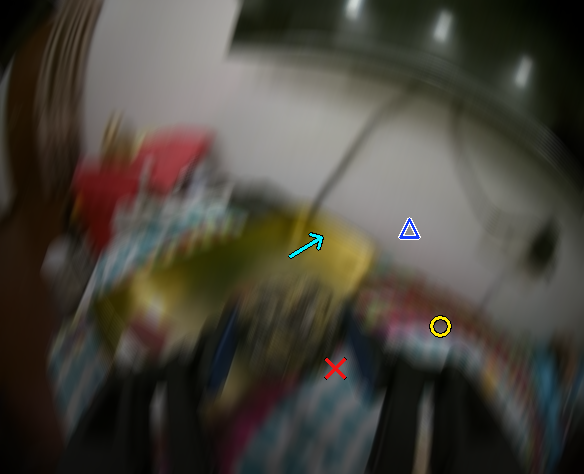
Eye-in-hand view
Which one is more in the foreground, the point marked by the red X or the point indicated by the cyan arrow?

the point marked by the red X

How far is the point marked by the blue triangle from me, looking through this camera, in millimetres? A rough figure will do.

about 351 mm

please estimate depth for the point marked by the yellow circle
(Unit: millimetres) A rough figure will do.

about 288 mm

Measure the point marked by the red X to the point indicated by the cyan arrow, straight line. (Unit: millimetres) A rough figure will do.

about 210 mm

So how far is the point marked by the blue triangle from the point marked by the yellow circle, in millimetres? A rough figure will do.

about 175 mm

